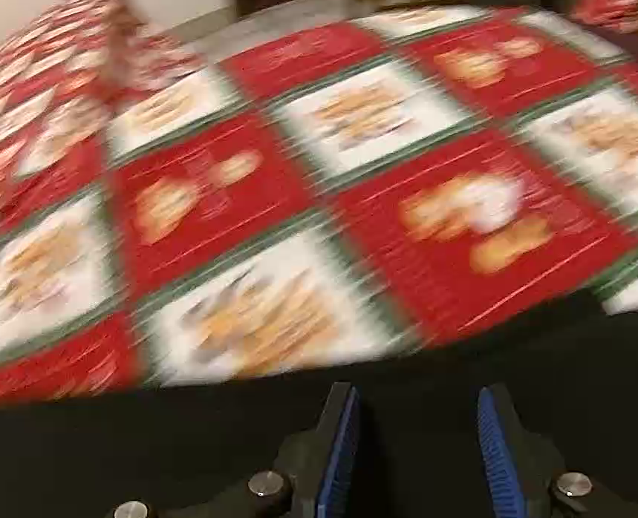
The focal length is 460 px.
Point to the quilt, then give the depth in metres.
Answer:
[448, 214], 0.181 metres

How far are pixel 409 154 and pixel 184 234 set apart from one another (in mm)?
111

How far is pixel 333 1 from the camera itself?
2163 mm

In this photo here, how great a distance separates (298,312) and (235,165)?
100mm

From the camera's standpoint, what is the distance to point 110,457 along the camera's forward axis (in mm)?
136

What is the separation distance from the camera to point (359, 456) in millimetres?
122

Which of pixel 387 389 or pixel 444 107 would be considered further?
pixel 444 107

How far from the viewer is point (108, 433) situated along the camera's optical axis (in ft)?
0.468

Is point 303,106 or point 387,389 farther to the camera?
point 303,106

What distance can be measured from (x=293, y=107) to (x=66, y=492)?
0.220m

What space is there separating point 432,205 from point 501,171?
0.128 feet

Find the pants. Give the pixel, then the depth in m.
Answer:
[114,473], 0.132 m

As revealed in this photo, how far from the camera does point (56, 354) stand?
0.175m

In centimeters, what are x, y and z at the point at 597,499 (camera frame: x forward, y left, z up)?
(6.3, -4.8, -4.4)

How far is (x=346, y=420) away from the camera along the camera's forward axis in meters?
0.103

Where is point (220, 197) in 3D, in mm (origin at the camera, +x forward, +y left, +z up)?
(218, 48, 30)

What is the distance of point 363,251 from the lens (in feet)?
0.583

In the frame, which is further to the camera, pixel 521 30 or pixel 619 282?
pixel 521 30

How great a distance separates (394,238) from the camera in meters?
0.179
